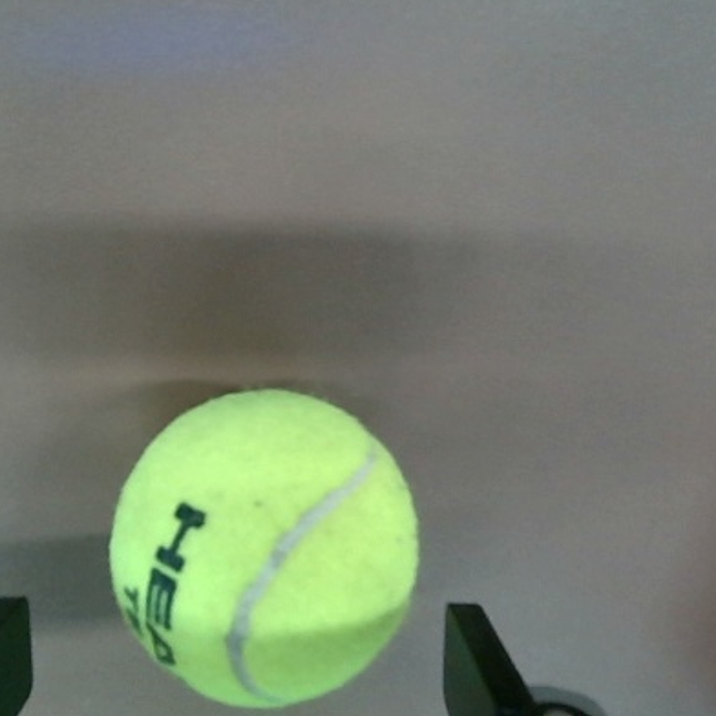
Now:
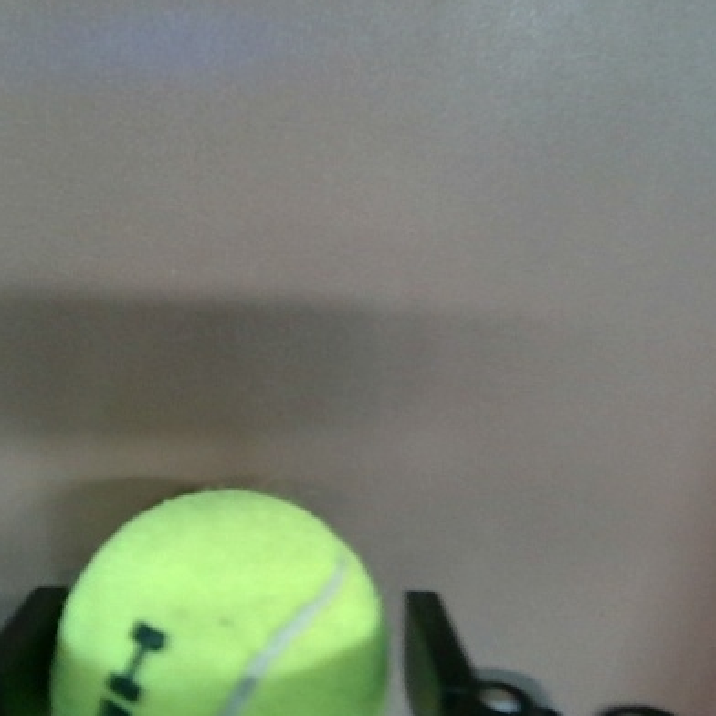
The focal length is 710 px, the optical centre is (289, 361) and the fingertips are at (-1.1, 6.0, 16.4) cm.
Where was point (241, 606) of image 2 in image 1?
[273, 490]
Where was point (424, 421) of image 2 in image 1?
[462, 338]
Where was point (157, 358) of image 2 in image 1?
[199, 283]
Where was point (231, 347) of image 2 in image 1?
[270, 271]
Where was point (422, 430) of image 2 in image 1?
[461, 346]
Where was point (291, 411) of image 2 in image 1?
[331, 330]
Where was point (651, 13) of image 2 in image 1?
out of view
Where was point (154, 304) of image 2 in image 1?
[192, 232]
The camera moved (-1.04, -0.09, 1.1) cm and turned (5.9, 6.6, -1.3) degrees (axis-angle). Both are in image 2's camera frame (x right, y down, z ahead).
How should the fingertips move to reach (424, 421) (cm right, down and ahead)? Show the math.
In image 1: (462, 338)
Lens distortion: small
Without the rotation = (462, 338) rotated by (-5.9, -6.6, 1.3) degrees = (377, 414)
Shift in x = 377 - 424 = -47 px
Pixels from centre = 377 - 289 = 88 px
Depth = (focal length * move right - pixels from centre * move ahead) / shift = (710 * (-1.04) - 88 * 1.1) / (-47) = (-738.4 - 96.8) / (-47) = -835.2 / (-47) = 17.8 cm
Right of the camera = (x - centre x) * depth / focal length = (424 - 289) * 17.8 / 710 = 3.4 cm
Down from the camera = (y - centre y) * depth / focal length = (421 - 361) * 17.8 / 710 = 1.5 cm
Offset = (right, down, depth) - fingertips = (3.4, 1.5, 17.8) - (-1.1, 6.0, 16.4) = (4.5, -4.5, 1.4) cm
Is that point where the fingertips would close? no
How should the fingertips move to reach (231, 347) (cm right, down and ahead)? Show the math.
In image 1: (270, 271)
Lens distortion: small
Without the rotation = (270, 271) rotated by (-5.9, -6.6, 1.3) degrees = (189, 343)
Shift in x = 189 - 231 = -42 px
Pixels from centre = 189 - 289 = -100 px
Depth = (focal length * move right - pixels from centre * move ahead) / shift = (710 * (-1.04) - (-100) * 1.1) / (-42) = (-738.4 - (-110)) / (-42) = -628.4 / (-42) = 15.0 cm
Right of the camera = (x - centre x) * depth / focal length = (231 - 289) * 15.0 / 710 = -1.2 cm
Down from the camera = (y - centre y) * depth / focal length = (347 - 361) * 15.0 / 710 = -0.3 cm
Offset = (right, down, depth) - fingertips = (-1.2, -0.3, 15.0) - (-1.1, 6.0, 16.4) = (-0.1, -6.3, -1.4) cm
Is that point where the fingertips would close? no
